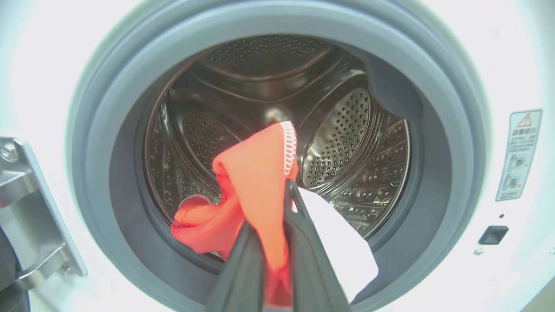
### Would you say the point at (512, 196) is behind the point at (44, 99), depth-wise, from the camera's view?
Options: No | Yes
Yes

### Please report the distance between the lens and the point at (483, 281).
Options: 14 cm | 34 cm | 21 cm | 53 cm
21 cm

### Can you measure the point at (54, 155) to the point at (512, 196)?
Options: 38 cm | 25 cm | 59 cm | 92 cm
38 cm

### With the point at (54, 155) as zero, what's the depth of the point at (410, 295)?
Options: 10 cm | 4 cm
10 cm

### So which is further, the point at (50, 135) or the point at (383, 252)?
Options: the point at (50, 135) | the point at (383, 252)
the point at (383, 252)

